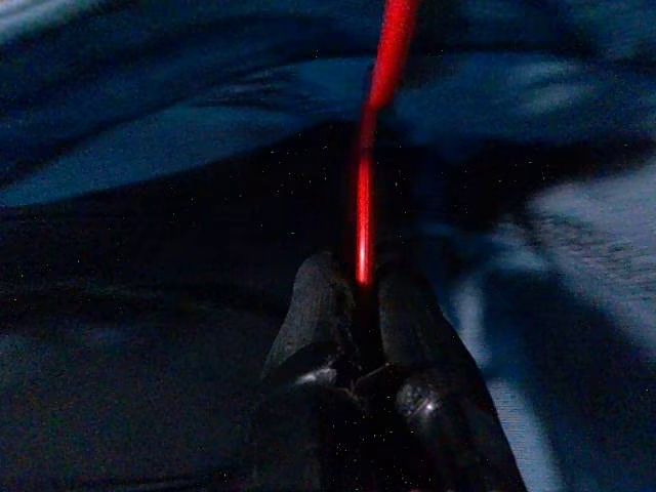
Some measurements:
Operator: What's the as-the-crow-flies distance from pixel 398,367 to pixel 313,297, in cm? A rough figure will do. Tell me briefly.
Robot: As the crow flies, pixel 398,367 to pixel 313,297 is 2 cm.
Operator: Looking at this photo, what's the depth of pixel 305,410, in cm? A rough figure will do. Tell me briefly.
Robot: From where the picture was taken, pixel 305,410 is about 6 cm away.
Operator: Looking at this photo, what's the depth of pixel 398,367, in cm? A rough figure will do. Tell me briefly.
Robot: Pixel 398,367 appears at a camera distance of 6 cm.
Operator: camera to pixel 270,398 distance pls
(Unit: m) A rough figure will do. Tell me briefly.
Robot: From the lens, pixel 270,398 is about 0.06 m away.
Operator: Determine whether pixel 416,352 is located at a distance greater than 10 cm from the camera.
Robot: no
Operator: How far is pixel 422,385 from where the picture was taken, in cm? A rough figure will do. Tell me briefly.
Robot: Pixel 422,385 appears at a camera distance of 6 cm.
